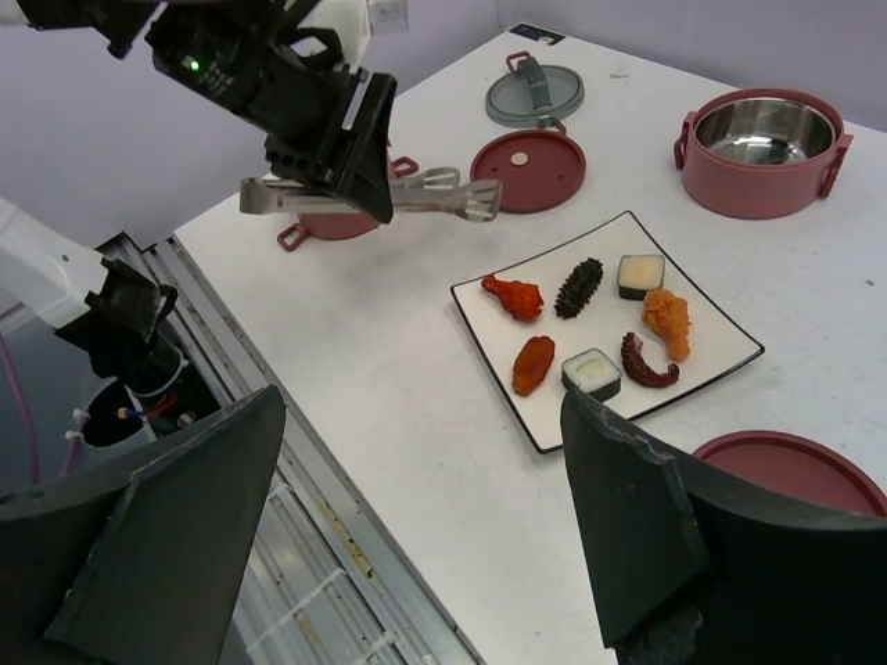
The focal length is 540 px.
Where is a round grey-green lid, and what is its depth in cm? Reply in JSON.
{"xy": [531, 93], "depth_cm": 76.8}
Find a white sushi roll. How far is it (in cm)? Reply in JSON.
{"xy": [589, 370], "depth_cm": 47.0}
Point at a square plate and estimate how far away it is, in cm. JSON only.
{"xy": [722, 347], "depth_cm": 47.4}
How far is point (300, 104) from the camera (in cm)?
37.4
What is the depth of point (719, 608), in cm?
6.5
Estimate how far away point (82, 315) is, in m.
0.475
